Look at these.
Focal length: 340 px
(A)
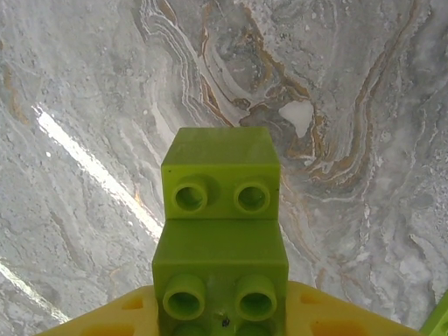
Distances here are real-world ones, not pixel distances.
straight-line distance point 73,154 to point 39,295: 11 cm
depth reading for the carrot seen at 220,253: 8 cm
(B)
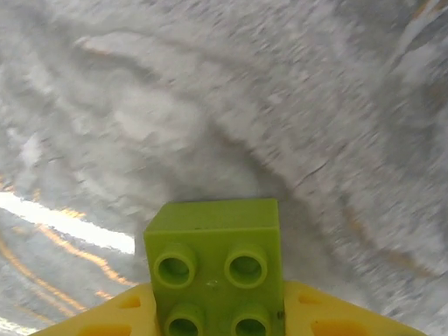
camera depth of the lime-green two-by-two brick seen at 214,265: 8 cm
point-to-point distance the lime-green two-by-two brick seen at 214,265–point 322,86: 5 cm
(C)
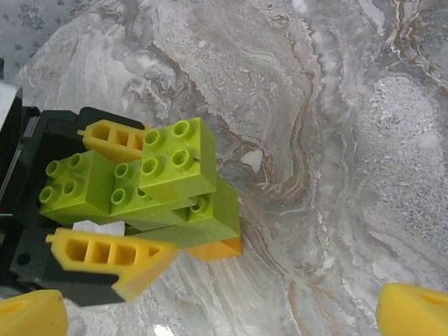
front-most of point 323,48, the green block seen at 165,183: the green block seen at 165,183
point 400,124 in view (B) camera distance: 9 cm
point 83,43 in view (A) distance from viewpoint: 19 cm
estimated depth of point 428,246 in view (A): 22 cm
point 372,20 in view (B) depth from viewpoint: 8 cm
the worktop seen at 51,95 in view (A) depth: 20 cm
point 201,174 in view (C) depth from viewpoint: 15 cm
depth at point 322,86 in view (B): 9 cm
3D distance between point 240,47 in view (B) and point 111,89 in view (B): 3 cm
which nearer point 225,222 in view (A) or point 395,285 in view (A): point 225,222 in view (A)
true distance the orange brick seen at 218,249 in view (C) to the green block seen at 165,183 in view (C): 11 cm
